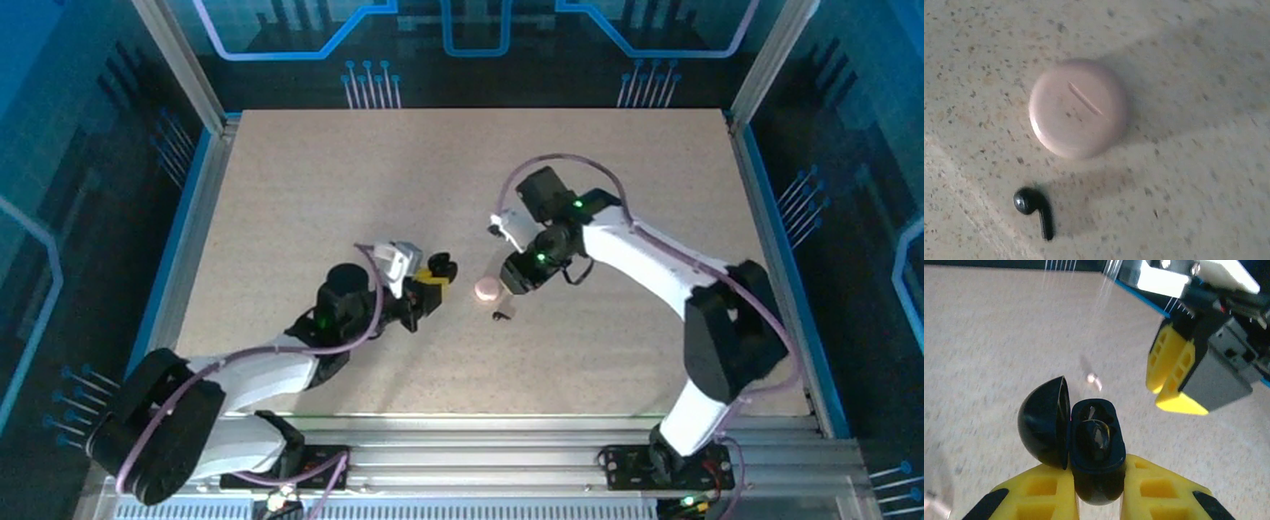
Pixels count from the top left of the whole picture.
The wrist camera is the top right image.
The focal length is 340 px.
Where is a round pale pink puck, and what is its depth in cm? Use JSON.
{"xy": [1078, 107], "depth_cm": 15.9}
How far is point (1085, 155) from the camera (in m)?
0.166
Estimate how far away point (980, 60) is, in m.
0.190
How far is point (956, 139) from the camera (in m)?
0.198
